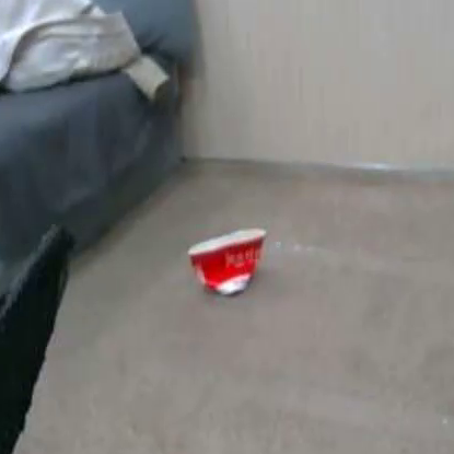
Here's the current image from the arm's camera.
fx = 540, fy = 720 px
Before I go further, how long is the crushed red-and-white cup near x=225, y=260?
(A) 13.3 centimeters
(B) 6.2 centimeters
A

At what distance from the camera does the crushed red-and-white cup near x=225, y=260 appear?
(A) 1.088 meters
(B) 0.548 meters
A

